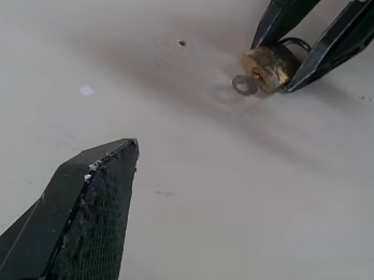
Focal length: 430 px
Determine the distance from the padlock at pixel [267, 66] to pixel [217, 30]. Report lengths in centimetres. roughly 4.1 cm
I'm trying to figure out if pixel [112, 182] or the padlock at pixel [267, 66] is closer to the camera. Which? Pixel [112, 182].
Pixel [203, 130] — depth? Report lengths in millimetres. I'd say 187 mm.
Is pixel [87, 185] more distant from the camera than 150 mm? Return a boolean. false
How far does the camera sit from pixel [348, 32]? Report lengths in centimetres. I'd say 18.0 cm.
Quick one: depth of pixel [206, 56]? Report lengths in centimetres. Looks like 21.1 cm.
